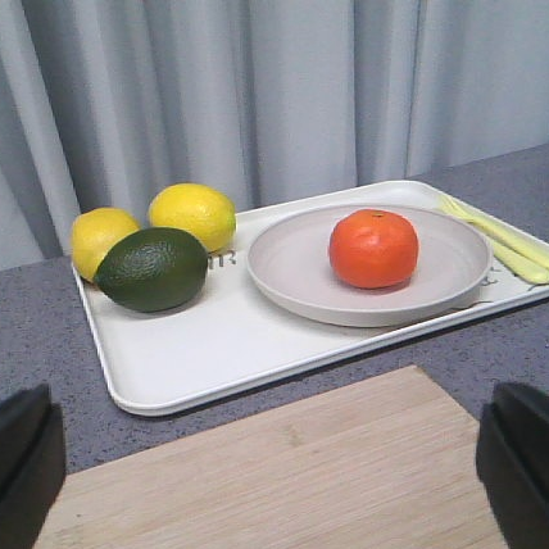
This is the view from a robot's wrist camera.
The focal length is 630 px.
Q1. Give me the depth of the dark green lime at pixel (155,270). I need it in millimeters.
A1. 464 mm.

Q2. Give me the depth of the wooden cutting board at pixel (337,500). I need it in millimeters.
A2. 308 mm.

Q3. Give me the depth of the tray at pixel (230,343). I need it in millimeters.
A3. 456 mm.

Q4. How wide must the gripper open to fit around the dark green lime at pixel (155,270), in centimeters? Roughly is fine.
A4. 8 cm.

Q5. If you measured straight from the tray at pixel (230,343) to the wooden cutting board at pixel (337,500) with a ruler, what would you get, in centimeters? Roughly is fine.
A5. 17 cm.

